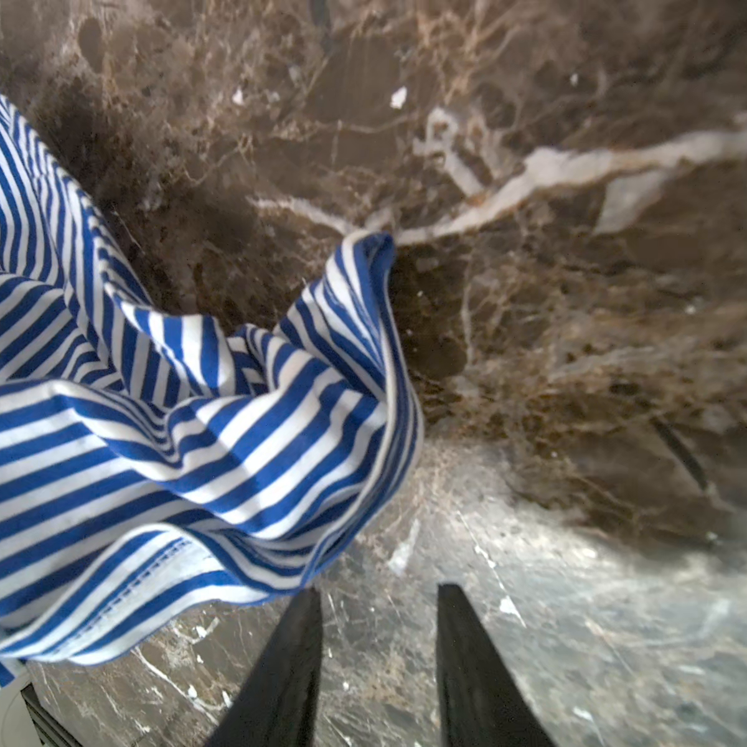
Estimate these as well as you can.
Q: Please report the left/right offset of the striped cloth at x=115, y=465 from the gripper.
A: It comes to 7 cm to the left.
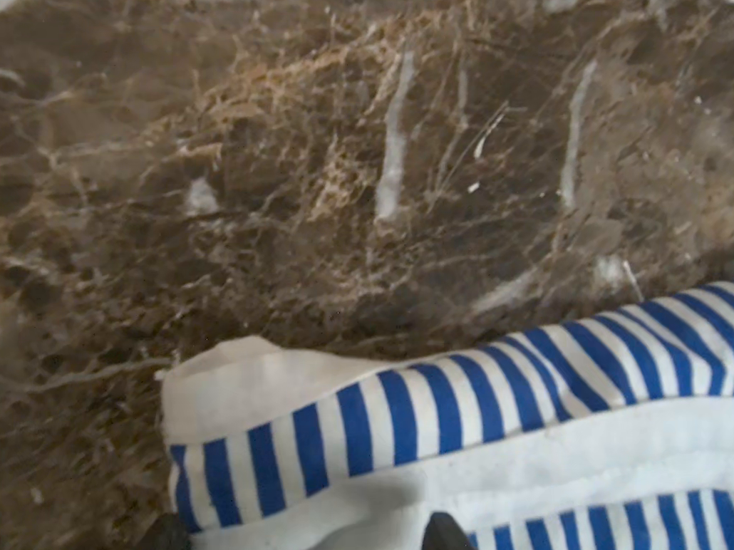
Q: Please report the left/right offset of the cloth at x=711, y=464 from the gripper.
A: It comes to 10 cm to the right.
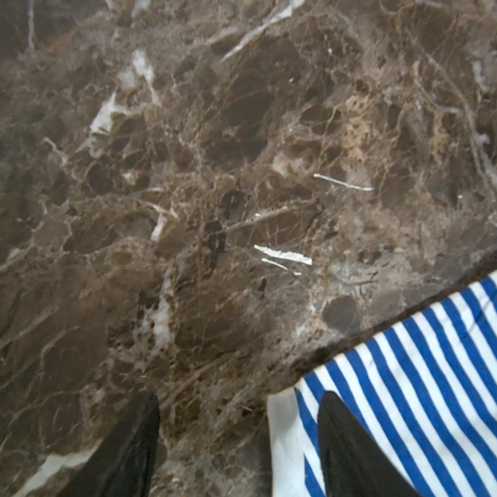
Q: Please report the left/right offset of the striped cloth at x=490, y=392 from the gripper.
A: It comes to 11 cm to the right.
